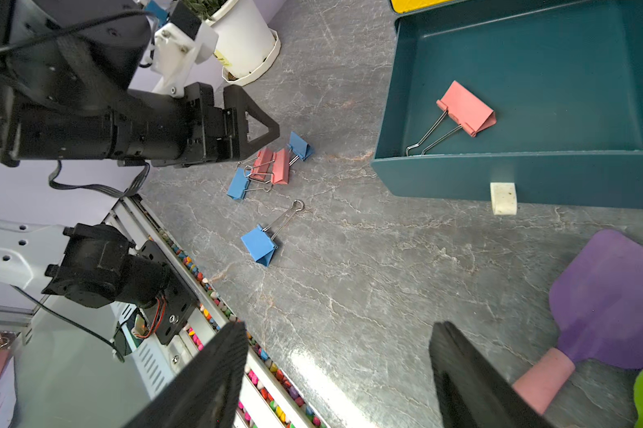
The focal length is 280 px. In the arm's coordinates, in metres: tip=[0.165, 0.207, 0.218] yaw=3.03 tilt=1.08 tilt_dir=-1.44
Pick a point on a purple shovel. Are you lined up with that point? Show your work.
Purple shovel: at (626, 305)
Going straight down, the gripper lands at: (428, 361)
Offset right in the picture ~ 0.154 m
Offset up in the picture ~ 0.033 m
Picture right, in the arm's axes = (cos(yaw), sin(yaw)) = (cos(3.03), sin(3.03)) = (-0.994, 0.111)
Picture up, in the arm's axes = (-sin(yaw), cos(yaw)) = (-0.111, -0.994)
Move = offset right * picture right + offset up * picture up = 0.154 * (-0.994, 0.111) + 0.033 * (-0.111, -0.994) = (-0.157, -0.016) m
New position = tip + move = (0.165, 0.207) + (-0.157, -0.016) = (0.008, 0.191) m
Length of the move = sqrt((-0.157)**2 + (-0.016)**2) = 0.158 m
Lined up (within 0.02 m)? 0.158 >= 0.02, so no
